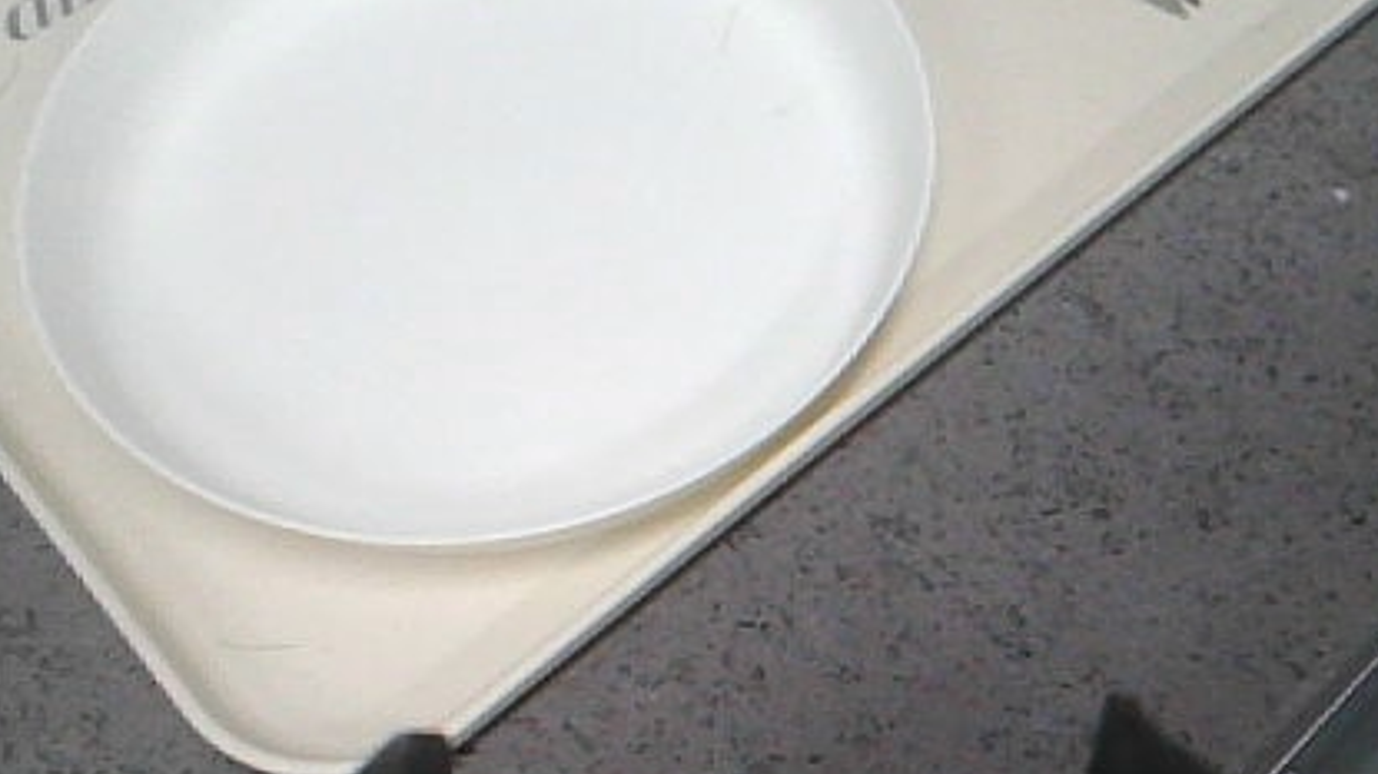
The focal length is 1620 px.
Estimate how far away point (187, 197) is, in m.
0.350
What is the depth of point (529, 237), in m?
0.341
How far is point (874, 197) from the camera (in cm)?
33.6
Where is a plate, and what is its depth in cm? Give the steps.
Position in the image: (473, 194)
Opposite edges: (21, 187), (931, 187)
Apparent size = 931 − 21 = 910 px
Actual size ≈ 18.4 cm
Distance from the camera = focal length × actual size ÷ apparent size = 1620 × 18.4 ÷ 910 = 32.8 cm
